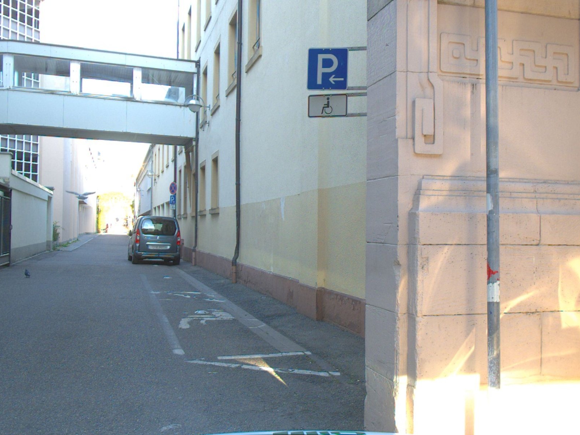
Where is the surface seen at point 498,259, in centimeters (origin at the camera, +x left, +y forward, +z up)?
(-104, 291, -20)

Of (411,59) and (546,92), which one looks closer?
(411,59)

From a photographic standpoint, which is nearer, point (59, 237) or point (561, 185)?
point (561, 185)

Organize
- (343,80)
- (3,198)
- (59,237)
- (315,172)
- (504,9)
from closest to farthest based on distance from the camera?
(504,9) < (343,80) < (315,172) < (3,198) < (59,237)

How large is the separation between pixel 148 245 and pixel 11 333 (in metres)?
15.0

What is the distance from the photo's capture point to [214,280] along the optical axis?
15.0 meters

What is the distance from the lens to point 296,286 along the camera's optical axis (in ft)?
30.6

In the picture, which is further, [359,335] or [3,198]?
[3,198]

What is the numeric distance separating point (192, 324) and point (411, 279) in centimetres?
533

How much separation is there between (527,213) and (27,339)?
18.5ft

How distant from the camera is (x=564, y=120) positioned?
131 inches

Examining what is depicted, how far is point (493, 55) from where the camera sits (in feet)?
10.7

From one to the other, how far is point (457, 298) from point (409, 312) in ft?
0.83

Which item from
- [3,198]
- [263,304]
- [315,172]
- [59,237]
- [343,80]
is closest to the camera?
[343,80]

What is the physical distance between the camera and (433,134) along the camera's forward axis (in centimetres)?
308

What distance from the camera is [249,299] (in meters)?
10.8

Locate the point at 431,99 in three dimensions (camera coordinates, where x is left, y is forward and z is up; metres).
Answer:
(-0.74, 3.07, 0.59)

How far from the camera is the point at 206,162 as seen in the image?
63.5 feet

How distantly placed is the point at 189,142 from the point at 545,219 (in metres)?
20.1

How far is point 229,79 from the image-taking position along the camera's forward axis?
15.7 metres

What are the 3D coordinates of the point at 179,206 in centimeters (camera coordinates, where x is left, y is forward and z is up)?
(539, 2846, 54)

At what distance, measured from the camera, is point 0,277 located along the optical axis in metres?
14.7

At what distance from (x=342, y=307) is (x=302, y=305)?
1.43m
